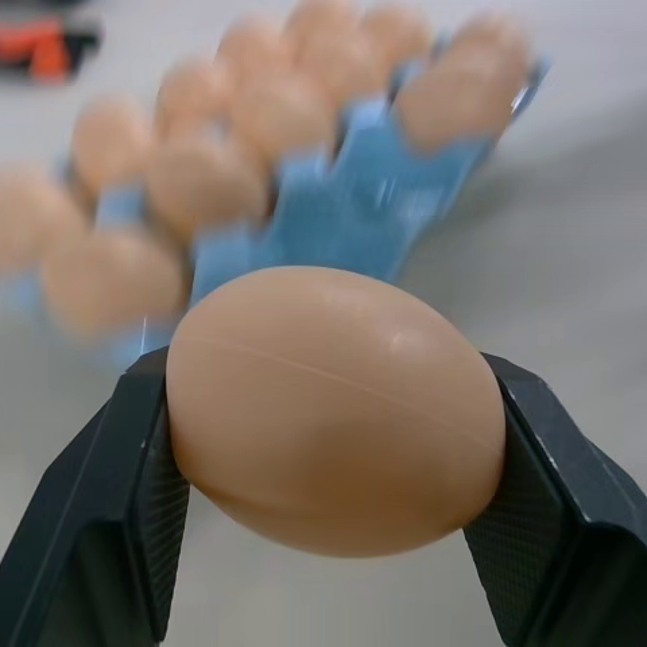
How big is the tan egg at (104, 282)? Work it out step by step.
Actual span ≈ 4.1 cm
Endpoints: (46, 303), (179, 257)
Apparent span = √((179 - 46)² + (303 - 257)²) = 141 px
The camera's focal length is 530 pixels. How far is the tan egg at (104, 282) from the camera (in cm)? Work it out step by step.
Depth = focal length · actual span / apparent span = 530 · 4.1 / 141 = 15.4 cm
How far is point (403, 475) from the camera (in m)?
0.066
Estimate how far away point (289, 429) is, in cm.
6.7
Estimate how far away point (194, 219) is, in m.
0.165
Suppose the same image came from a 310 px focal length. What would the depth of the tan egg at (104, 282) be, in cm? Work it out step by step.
Depth = focal length · actual span / apparent span = 310 · 4.1 / 141 = 9.0 cm
